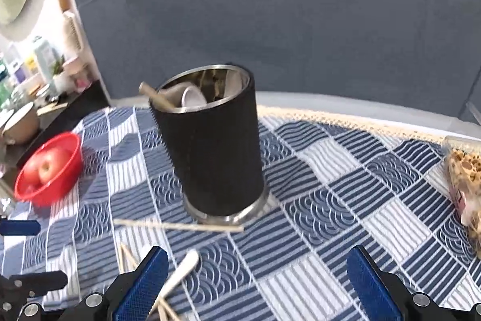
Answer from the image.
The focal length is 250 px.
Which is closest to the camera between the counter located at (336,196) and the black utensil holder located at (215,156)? It looks like the black utensil holder is nearer.
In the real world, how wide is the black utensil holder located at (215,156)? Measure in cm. Around 9.7cm, I'd say.
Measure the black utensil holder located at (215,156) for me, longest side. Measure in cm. It's 19.0cm long.
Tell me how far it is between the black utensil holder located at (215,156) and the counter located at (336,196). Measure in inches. approx 7.0in
